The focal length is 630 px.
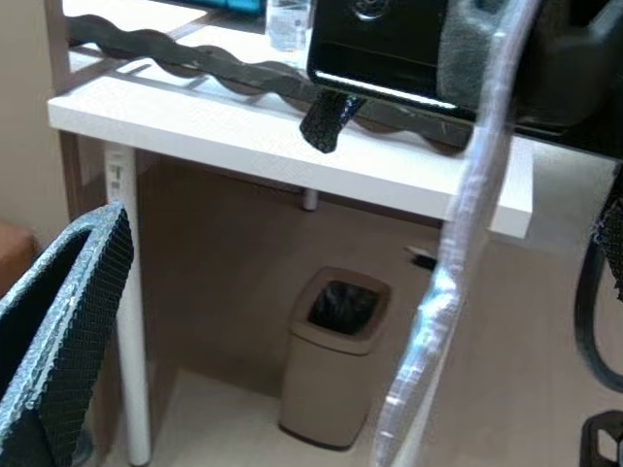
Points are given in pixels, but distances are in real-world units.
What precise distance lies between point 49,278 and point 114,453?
1.187 metres

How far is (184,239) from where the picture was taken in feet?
5.899

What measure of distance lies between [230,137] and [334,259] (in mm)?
1105

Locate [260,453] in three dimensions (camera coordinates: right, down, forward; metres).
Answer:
(-0.098, 0.433, 1.211)

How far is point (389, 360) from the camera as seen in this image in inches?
57.75

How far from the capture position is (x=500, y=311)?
1.684m

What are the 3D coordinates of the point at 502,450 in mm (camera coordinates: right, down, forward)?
(395, 452, 1278)

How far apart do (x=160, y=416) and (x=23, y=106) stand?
2.326ft

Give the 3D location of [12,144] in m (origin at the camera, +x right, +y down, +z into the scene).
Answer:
(-0.392, -0.116, 0.823)

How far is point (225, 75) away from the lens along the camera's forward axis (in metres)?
0.806

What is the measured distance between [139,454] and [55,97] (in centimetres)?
67.2

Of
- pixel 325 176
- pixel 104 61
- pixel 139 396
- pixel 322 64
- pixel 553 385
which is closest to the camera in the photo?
pixel 322 64

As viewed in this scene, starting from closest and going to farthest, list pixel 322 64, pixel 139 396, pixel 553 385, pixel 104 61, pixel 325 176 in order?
pixel 322 64
pixel 325 176
pixel 104 61
pixel 139 396
pixel 553 385

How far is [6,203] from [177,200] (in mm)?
1106

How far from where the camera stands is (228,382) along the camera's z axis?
4.453ft

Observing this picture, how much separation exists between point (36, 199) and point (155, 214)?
1044 mm

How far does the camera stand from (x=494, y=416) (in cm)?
135.9

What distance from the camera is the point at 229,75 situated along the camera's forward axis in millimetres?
801

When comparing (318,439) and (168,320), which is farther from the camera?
(168,320)

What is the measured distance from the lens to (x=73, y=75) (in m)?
0.794

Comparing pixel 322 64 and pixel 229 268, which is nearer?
pixel 322 64

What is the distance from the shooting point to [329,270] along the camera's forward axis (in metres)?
1.195

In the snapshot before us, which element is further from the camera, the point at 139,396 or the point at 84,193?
the point at 139,396
